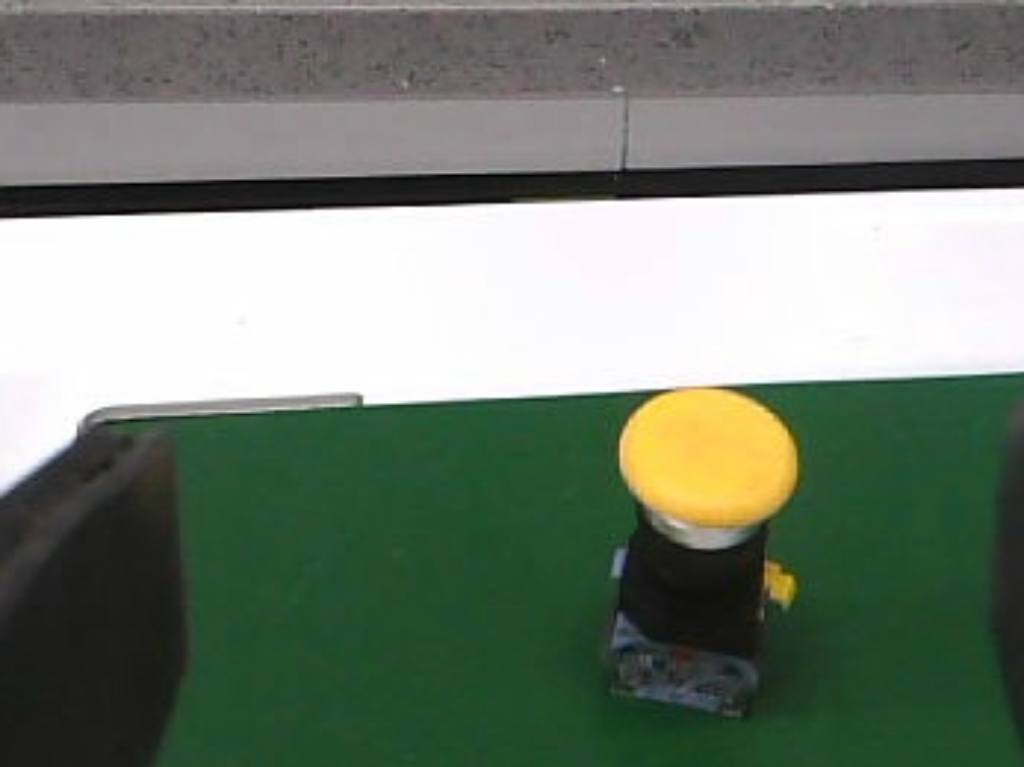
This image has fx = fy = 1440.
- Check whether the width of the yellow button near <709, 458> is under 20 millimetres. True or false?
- False.
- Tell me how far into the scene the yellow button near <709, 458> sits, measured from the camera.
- About 315 millimetres.
